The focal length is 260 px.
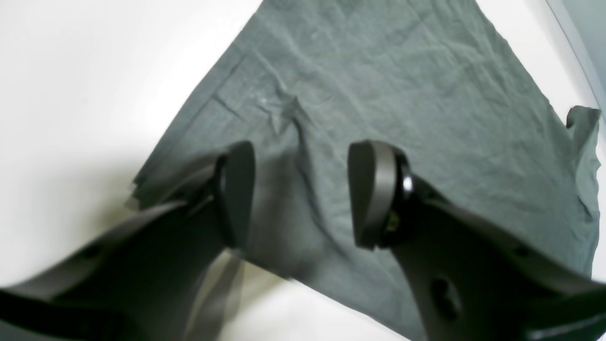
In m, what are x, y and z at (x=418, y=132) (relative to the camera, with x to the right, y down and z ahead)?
(0.109, -0.040, 0.254)

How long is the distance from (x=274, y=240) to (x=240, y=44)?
142mm

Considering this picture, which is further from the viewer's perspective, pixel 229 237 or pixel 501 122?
pixel 501 122

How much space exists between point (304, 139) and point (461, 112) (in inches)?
7.58

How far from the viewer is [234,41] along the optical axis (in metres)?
0.179

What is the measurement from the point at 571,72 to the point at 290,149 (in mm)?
471

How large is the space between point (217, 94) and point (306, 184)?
0.090m

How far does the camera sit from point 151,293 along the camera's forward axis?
0.060 m

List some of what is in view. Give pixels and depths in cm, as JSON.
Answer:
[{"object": "T-shirt", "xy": [379, 95], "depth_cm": 23.4}]

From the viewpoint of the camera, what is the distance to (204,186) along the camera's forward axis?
3.28 inches

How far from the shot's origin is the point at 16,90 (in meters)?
0.134

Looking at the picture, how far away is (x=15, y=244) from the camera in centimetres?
13.2

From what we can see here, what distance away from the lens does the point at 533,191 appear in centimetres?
34.2

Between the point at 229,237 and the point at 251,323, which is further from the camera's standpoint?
the point at 251,323

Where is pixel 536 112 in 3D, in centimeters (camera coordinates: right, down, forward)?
(30.8, -8.2, 34.3)

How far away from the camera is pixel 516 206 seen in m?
0.326

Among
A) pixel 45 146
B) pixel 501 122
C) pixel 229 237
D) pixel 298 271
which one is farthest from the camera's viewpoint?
pixel 501 122

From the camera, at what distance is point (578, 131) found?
373mm
